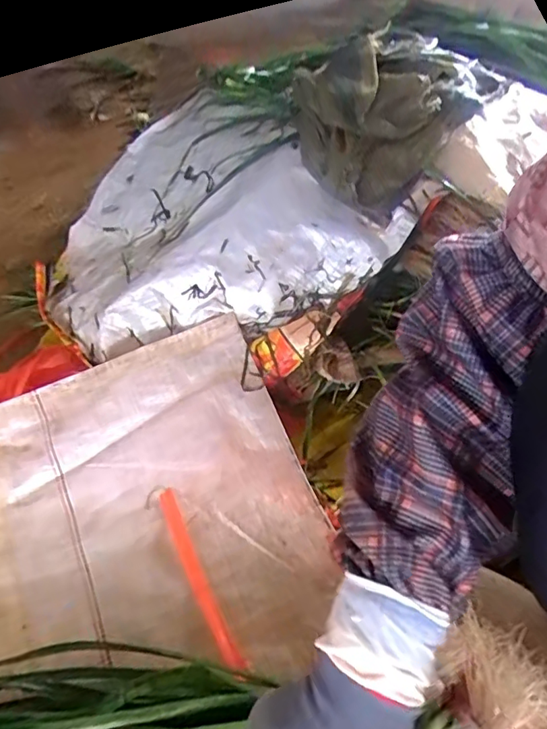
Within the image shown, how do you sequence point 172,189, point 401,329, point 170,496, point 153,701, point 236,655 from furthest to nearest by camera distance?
point 172,189, point 170,496, point 236,655, point 153,701, point 401,329

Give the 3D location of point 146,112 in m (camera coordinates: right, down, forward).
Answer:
(-0.311, -0.617, 1.303)

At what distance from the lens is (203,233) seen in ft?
2.139

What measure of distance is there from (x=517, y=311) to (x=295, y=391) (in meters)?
0.387

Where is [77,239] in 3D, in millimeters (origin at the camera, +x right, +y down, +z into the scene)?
(-318, -202, 860)

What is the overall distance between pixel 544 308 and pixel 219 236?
0.420m

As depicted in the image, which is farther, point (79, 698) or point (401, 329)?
point (79, 698)

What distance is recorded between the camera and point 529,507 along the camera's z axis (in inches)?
10.93

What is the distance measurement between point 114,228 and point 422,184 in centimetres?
47.9

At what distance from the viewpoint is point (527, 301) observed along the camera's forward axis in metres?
0.304

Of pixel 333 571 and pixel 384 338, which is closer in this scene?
pixel 333 571

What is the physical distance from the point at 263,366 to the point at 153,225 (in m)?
0.295

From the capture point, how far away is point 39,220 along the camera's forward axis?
111.5 centimetres

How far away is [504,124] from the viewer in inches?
24.88

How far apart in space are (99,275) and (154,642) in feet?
1.616

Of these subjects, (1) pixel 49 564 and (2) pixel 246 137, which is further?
(2) pixel 246 137

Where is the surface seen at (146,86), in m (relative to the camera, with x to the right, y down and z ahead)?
(-0.304, -0.665, 1.273)

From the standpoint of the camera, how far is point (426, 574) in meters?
0.301

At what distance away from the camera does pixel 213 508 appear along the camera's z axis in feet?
1.934

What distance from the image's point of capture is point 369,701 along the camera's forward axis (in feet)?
0.954

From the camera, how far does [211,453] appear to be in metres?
0.611

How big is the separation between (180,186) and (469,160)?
0.381 metres

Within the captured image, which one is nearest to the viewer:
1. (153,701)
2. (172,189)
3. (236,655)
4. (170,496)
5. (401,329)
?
(401,329)
